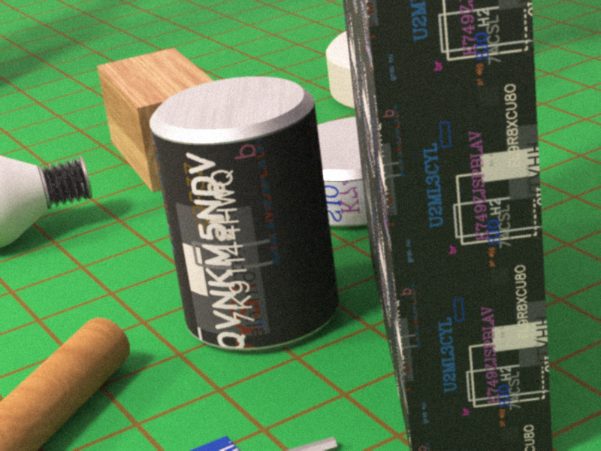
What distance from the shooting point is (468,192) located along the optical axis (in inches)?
17.79

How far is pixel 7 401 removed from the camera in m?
0.54

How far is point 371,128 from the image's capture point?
1.616ft

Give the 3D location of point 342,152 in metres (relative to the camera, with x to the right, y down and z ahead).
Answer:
(0.023, -0.039, 0.709)

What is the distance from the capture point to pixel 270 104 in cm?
57.1

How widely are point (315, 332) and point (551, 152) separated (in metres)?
0.23

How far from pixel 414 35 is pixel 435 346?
11.8 cm

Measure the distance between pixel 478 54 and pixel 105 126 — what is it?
50.3 cm

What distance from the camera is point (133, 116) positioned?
775mm

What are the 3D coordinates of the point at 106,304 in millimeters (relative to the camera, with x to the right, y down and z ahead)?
(-98, 40, 659)

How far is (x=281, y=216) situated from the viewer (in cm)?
56.9

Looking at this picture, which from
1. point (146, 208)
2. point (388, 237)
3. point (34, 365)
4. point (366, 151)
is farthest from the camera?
point (146, 208)

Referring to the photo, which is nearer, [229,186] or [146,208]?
[229,186]

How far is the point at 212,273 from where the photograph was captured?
1.903 ft

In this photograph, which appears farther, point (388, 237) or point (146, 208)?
point (146, 208)

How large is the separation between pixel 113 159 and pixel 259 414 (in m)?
0.33

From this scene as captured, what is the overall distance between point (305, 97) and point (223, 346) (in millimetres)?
119

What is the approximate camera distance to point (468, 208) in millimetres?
455

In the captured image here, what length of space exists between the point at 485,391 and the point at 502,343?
0.02 meters

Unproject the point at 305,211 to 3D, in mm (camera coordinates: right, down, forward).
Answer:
(2, -6, 577)

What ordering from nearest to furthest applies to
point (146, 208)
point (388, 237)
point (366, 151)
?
point (388, 237) < point (366, 151) < point (146, 208)

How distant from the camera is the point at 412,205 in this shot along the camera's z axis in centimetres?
45.3

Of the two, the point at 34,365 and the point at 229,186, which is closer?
the point at 229,186
